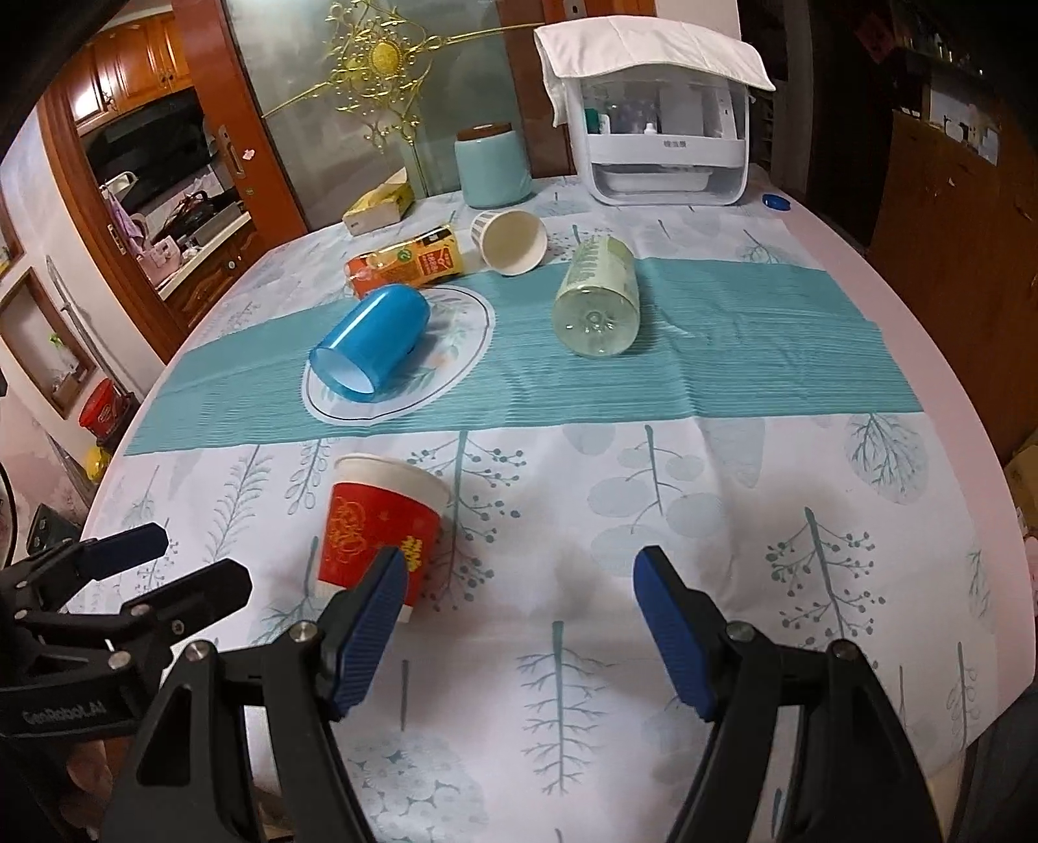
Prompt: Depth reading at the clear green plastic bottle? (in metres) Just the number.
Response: 0.270

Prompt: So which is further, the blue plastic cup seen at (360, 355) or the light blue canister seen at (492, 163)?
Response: light blue canister

